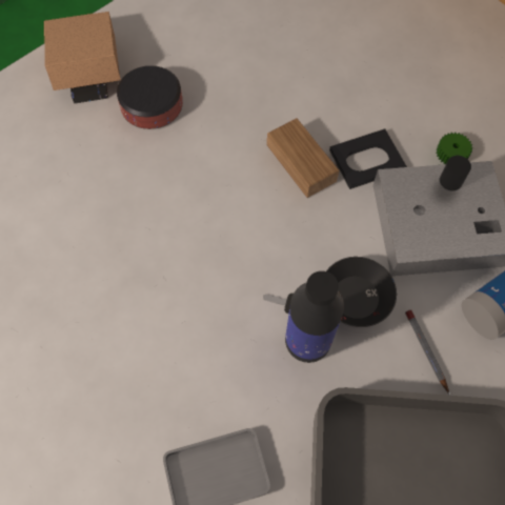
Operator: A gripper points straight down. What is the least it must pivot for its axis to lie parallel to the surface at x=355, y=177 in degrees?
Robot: 89°
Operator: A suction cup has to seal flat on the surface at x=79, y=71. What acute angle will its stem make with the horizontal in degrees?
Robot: 12°
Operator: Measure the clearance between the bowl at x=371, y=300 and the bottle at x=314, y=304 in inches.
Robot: 0.3 in
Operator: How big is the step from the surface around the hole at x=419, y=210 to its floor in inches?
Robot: 0.3 in
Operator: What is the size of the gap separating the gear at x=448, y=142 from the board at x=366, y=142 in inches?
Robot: 1.9 in
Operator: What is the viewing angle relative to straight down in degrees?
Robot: 25°
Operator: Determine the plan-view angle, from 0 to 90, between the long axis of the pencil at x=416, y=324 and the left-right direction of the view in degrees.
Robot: 70°
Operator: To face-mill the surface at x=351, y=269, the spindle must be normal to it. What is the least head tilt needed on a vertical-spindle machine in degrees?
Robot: 49°
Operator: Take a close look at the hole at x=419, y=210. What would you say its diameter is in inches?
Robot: 0.6 in
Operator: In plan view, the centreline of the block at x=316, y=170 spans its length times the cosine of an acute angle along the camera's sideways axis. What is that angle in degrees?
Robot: 58°
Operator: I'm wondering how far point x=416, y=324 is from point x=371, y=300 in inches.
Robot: 2.2 in
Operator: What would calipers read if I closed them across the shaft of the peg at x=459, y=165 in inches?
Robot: 1.1 in
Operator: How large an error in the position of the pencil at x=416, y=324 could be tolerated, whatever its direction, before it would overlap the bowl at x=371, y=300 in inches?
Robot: 0.9 in
